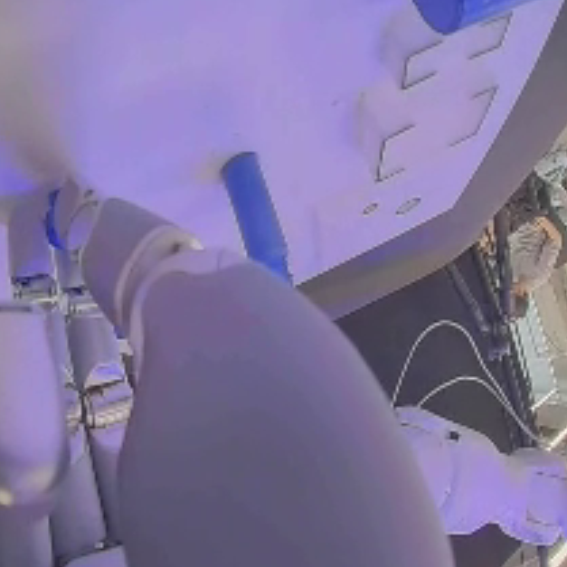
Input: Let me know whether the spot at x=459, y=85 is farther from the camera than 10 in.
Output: No.
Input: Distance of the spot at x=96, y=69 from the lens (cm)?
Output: 9.4
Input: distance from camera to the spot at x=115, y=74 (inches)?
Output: 3.9
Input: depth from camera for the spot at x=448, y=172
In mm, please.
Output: 290
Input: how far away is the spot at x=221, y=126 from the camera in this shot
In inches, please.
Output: 5.7
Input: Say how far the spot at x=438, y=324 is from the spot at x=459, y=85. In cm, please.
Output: 73.6
